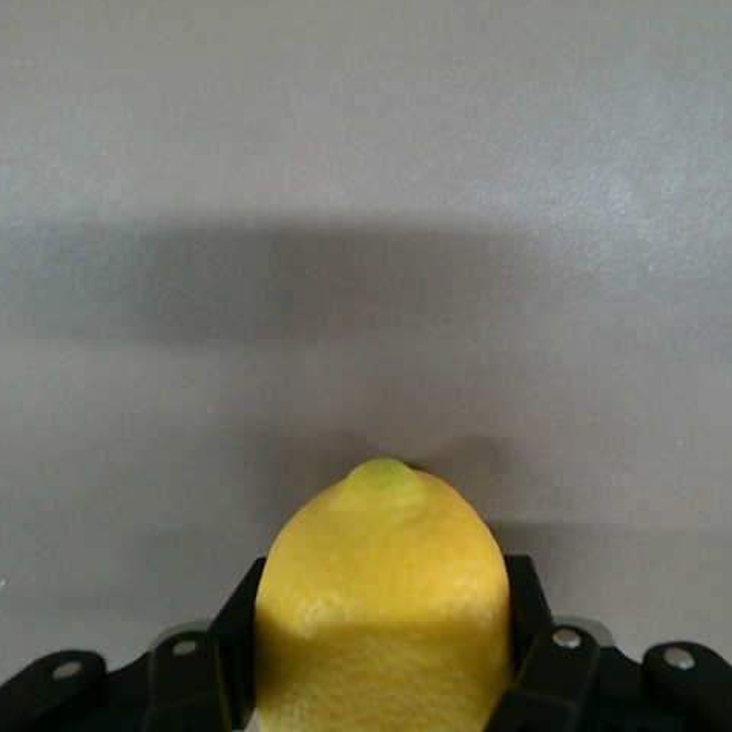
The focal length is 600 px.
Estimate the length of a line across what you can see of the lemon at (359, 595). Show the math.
Real size: about 5.2 cm
Endpoints: (258, 595), (508, 595)
Size in pixels = 508 - 258 = 250 px
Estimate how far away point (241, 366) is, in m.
0.156
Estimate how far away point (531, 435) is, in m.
0.157
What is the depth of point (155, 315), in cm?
15.4
